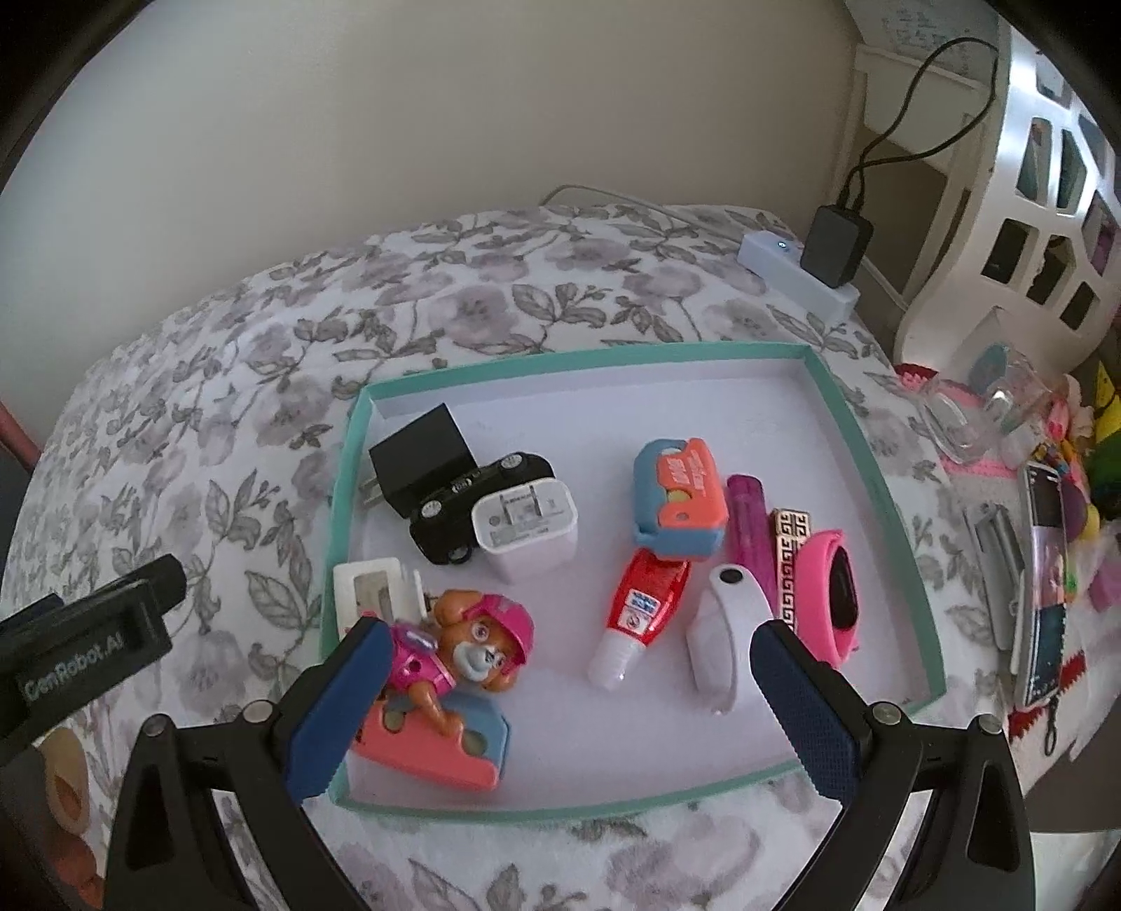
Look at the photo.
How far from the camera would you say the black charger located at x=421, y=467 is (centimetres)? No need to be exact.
I'd say 21 cm.

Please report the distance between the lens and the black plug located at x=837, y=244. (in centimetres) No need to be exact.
It's about 25 cm away.

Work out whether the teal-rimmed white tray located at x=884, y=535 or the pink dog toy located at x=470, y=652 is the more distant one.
The teal-rimmed white tray is farther.

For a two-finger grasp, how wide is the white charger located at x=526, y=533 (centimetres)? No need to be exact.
About 4 cm, judging by the image.

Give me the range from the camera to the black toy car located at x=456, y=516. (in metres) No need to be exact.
It's roughly 0.19 m from the lens.

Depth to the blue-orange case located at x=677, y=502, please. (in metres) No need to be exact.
It's about 0.18 m away.

